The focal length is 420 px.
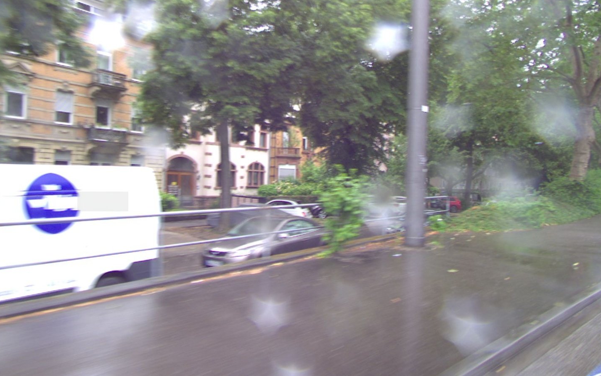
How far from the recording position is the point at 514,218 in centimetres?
1303

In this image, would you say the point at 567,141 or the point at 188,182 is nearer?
the point at 188,182

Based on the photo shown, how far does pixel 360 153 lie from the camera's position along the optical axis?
25872 millimetres

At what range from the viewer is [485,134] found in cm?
4080

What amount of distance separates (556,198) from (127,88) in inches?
950

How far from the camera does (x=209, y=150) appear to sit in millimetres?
32754

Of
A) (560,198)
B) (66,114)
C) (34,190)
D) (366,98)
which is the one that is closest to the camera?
(34,190)

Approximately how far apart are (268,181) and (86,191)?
32778mm

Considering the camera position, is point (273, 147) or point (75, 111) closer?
point (75, 111)

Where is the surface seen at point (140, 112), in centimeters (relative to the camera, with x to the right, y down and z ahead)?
(-702, -319, 1758)

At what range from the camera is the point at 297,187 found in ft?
117

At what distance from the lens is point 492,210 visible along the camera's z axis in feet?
43.1

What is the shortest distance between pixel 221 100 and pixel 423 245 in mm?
8706

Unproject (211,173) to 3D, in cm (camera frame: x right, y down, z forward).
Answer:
(-717, -114, 3305)

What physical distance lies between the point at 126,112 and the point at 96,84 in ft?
9.90

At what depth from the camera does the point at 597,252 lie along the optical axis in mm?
9060

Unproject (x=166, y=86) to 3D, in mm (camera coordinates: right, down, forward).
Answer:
(-5018, -3657, 15080)

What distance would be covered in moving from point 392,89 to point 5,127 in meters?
20.9

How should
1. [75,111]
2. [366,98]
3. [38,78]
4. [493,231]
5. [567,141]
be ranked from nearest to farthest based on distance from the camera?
[493,231], [366,98], [38,78], [75,111], [567,141]

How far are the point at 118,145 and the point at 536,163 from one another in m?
57.7

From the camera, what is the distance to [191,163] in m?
32.2

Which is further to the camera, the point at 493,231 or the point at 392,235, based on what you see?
the point at 493,231

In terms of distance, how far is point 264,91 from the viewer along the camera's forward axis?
17.9m
